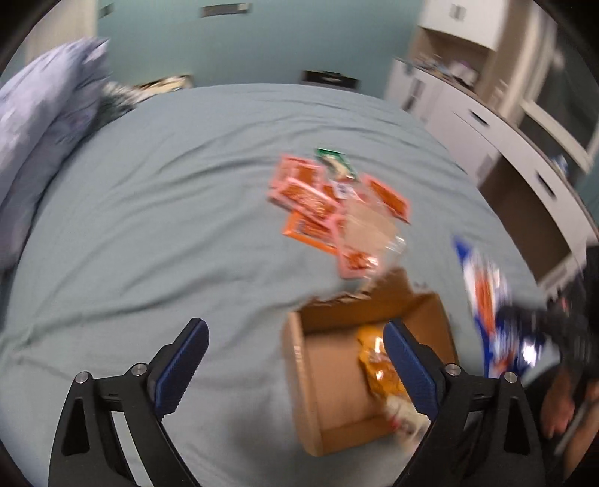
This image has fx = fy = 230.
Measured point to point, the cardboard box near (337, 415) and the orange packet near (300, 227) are 9.8 inches apart.
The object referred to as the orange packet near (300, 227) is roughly 2.8 inches long.
